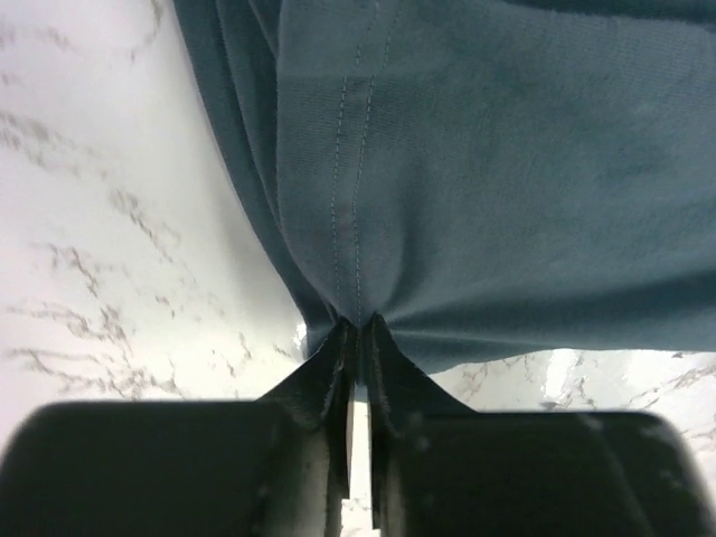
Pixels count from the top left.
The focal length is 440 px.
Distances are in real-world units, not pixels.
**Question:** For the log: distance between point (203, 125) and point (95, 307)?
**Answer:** 2.9 in

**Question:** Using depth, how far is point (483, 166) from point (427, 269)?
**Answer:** 1.5 in

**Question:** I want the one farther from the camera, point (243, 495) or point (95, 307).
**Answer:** Point (95, 307)

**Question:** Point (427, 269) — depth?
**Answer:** 5.7 in

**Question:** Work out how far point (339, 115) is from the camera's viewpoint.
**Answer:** 4.5 in

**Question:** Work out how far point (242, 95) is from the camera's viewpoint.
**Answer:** 4.3 in

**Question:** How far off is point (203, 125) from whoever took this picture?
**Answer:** 4.4 in

